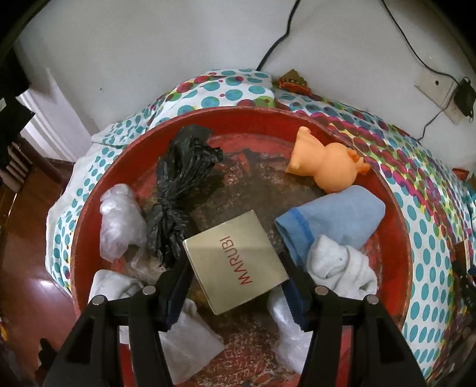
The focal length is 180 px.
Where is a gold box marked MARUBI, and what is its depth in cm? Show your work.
Location: (234, 262)
Opposite edges: (197, 279), (272, 244)
Size in the image = √((272 − 197)² + (279 − 244)²) = 83 px
Physical size ≈ 4.3 cm
Distance = focal length × physical size ÷ size in the image = 180 × 4.3 ÷ 83 = 9.3 cm
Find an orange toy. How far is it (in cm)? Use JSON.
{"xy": [327, 160], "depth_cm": 14.9}
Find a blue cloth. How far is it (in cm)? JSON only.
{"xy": [336, 220], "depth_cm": 12.8}
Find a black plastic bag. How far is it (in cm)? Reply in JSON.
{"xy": [181, 185], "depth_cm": 14.1}
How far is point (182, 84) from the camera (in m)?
0.246
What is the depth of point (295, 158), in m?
0.156
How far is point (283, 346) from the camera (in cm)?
10.2
